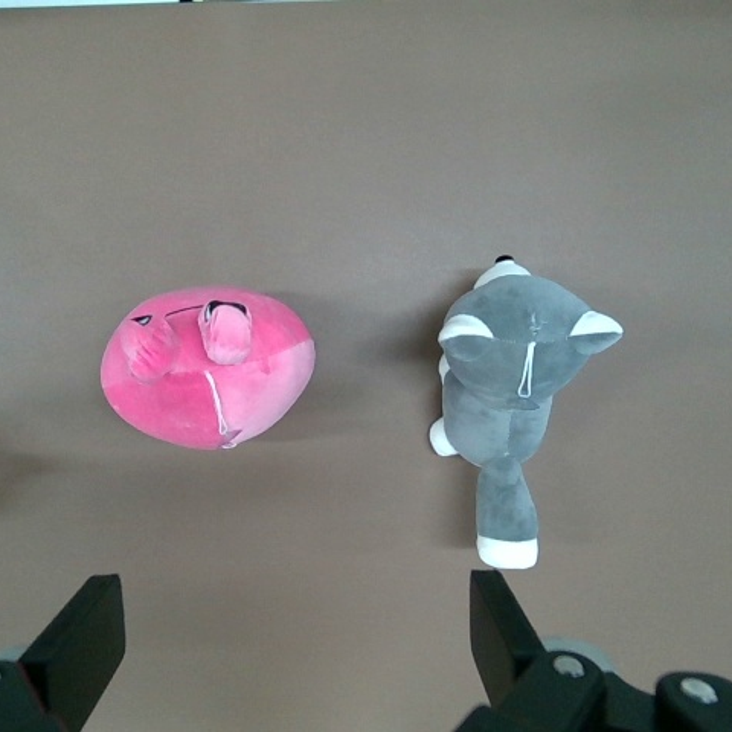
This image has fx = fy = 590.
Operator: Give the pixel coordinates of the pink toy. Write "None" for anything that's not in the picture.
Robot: (212, 374)
